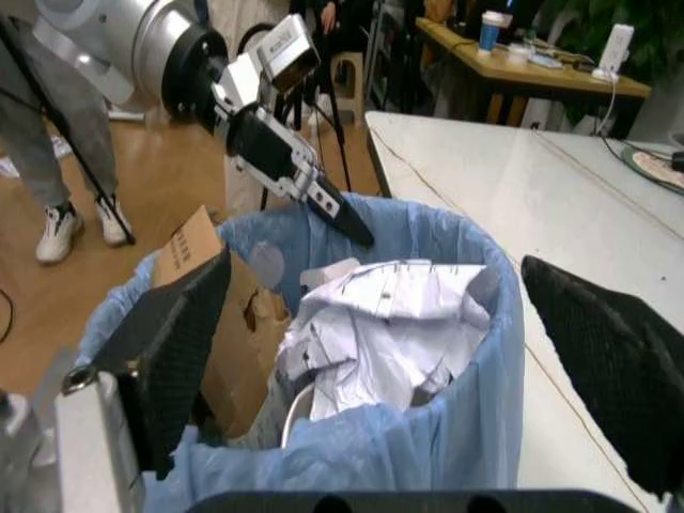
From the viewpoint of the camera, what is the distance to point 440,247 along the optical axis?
25.6 cm

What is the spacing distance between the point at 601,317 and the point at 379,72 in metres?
3.30

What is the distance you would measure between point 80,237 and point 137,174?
0.56 metres

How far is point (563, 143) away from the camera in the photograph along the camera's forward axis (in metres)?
0.77

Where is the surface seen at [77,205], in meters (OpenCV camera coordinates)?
(-1.349, -0.206, 1.778)

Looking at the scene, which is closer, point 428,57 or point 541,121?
point 428,57

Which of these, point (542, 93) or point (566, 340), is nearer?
point (566, 340)

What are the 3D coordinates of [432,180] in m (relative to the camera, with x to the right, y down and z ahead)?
(0.152, -0.096, 0.561)

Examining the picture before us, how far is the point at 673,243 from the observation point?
510mm

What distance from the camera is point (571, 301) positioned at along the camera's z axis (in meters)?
0.10

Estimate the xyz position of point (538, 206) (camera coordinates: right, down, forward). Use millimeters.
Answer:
(313, -61, 539)

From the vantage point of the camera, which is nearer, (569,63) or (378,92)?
(569,63)

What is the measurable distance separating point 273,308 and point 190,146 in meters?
2.43

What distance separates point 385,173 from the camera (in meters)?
0.56

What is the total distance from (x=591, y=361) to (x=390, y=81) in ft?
9.67

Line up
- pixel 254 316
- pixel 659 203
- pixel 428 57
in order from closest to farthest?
pixel 254 316 → pixel 659 203 → pixel 428 57

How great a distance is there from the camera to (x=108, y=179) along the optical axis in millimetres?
1526

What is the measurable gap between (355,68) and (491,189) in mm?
2505

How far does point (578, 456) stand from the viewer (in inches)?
10.44

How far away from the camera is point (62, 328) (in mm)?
1268

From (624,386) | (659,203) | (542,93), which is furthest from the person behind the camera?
(542,93)

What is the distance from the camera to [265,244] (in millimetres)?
286

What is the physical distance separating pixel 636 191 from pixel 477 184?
0.32m
